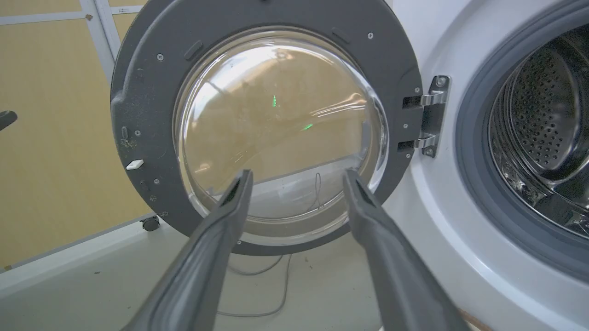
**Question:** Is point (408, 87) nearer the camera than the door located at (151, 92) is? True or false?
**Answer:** false

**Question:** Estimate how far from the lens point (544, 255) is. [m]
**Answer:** 0.293 m, roughly.

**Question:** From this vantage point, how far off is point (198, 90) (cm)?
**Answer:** I'd estimate 28.4 cm.

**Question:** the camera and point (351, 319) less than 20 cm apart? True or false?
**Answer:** false

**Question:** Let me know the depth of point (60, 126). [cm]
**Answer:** 64.2 cm, roughly.

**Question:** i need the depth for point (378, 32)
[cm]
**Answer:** It's about 29.7 cm away.

